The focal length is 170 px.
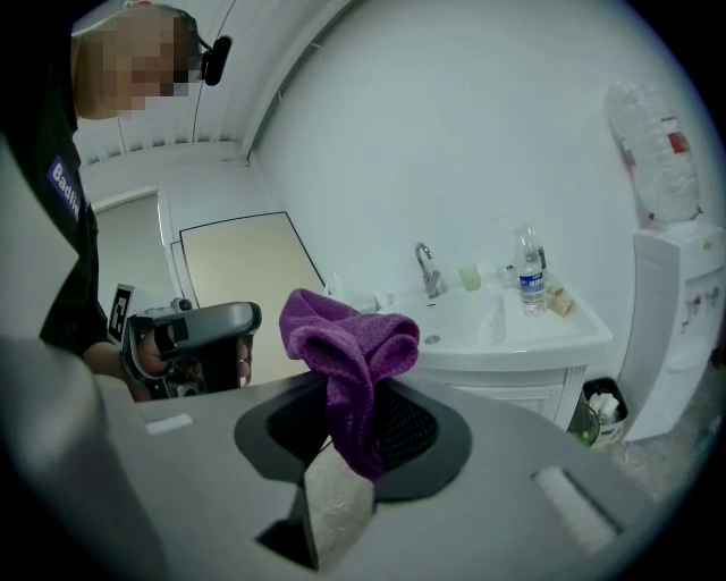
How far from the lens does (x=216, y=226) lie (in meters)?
0.994

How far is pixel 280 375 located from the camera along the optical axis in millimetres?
997

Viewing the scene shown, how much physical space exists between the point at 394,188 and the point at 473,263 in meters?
0.512

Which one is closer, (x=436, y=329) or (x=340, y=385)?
(x=340, y=385)

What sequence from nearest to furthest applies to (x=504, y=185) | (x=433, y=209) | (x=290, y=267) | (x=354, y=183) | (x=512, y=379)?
(x=512, y=379) → (x=504, y=185) → (x=433, y=209) → (x=354, y=183) → (x=290, y=267)

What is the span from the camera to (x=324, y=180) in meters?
1.017

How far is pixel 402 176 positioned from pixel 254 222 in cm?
115.6

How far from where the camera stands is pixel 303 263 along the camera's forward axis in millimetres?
1364

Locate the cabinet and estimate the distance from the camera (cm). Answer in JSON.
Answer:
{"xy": [511, 379], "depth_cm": 29.1}

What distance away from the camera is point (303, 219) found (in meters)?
1.286

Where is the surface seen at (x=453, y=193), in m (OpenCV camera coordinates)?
(0.376, -0.392, 0.622)

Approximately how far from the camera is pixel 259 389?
0.220 ft

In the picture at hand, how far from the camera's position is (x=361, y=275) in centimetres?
110.8

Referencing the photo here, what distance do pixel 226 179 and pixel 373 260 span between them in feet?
5.617

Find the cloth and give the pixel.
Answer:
(346,346)

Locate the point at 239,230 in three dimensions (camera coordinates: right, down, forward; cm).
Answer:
(-93.6, -42.3, 110.4)

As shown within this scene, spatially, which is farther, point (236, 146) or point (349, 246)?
point (236, 146)

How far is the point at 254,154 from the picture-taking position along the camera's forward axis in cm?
143.0

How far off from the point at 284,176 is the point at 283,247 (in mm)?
646
